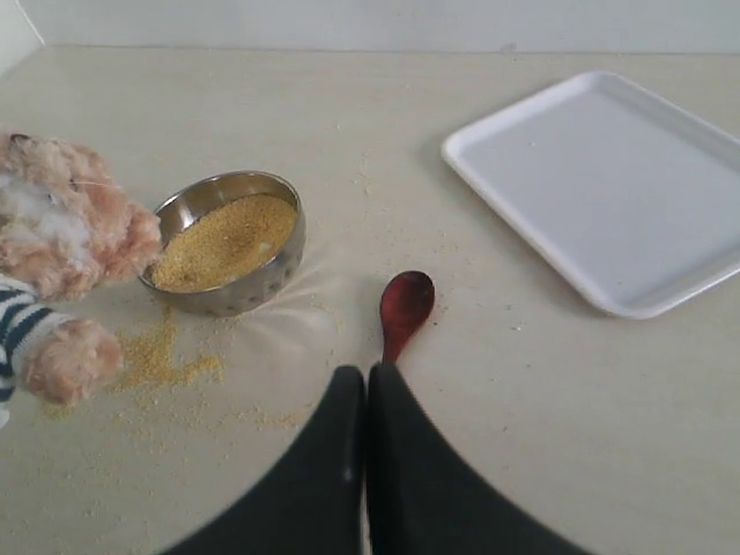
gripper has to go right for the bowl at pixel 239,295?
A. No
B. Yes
A
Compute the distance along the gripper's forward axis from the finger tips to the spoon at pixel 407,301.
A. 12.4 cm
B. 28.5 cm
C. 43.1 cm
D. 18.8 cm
B
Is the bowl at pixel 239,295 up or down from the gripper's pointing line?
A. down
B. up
A
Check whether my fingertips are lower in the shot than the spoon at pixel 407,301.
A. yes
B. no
A
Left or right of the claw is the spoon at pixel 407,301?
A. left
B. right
B
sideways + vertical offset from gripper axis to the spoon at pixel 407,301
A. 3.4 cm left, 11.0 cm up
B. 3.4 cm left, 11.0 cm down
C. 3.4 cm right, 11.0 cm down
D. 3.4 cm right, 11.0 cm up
C
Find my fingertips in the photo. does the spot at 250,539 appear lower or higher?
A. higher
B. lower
B
